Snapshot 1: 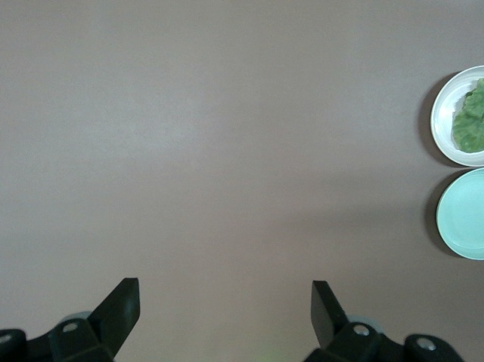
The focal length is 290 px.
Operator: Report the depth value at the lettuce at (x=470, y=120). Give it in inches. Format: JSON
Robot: {"value_in": 23.2}
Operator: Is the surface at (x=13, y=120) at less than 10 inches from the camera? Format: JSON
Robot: {"value": false}
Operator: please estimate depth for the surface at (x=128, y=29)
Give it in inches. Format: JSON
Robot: {"value_in": 23.2}
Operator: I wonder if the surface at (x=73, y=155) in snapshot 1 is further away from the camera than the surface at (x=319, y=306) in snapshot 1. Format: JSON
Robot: {"value": true}
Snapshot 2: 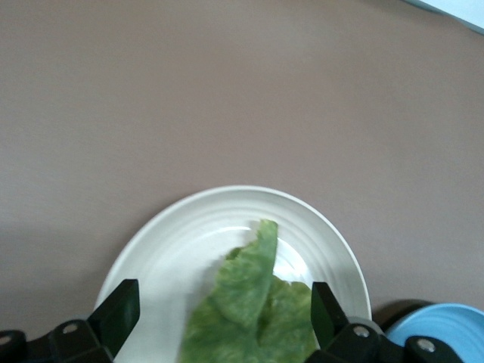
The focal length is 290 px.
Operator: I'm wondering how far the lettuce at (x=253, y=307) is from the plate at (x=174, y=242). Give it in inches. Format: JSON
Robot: {"value_in": 2.8}
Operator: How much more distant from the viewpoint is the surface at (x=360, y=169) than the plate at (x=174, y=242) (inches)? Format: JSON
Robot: {"value_in": 2.8}
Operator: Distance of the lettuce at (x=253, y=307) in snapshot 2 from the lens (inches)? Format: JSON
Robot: {"value_in": 7.7}
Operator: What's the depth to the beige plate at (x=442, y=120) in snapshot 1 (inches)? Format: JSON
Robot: {"value_in": 23.5}
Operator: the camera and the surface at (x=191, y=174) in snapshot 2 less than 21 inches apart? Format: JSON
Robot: {"value": true}
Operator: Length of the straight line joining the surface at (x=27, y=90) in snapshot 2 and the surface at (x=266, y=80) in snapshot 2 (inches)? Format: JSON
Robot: {"value_in": 7.3}
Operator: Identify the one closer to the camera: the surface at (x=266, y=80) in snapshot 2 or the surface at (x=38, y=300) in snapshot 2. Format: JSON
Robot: {"value": "surface at (x=38, y=300) in snapshot 2"}
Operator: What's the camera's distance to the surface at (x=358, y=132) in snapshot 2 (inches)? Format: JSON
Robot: {"value_in": 11.2}
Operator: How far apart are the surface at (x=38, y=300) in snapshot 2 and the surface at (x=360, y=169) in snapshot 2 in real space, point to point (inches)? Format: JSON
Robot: {"value_in": 10.7}
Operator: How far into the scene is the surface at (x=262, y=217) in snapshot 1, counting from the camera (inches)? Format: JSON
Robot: {"value_in": 25.0}
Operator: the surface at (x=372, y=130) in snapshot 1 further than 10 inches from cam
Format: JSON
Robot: {"value": true}
